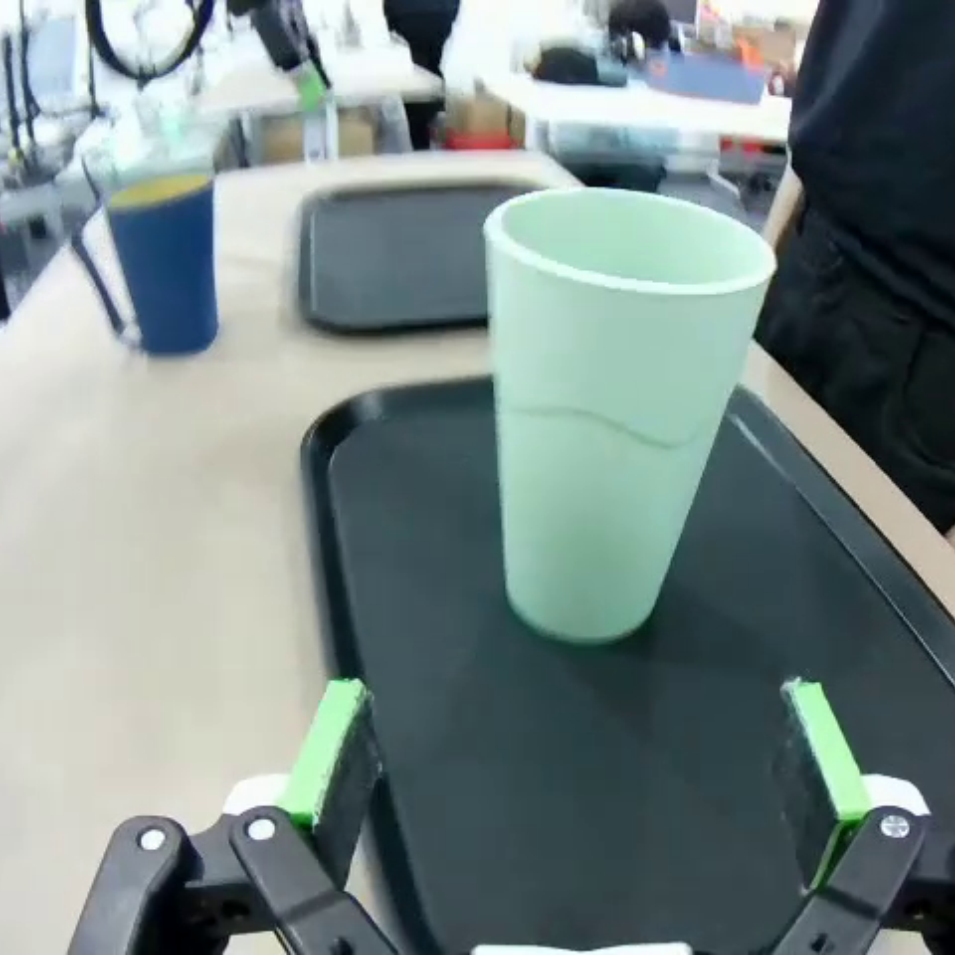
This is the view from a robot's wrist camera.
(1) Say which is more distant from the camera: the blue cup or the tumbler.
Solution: the blue cup
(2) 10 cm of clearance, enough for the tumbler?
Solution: yes
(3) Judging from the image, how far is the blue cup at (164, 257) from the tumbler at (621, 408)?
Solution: approximately 34.4 cm
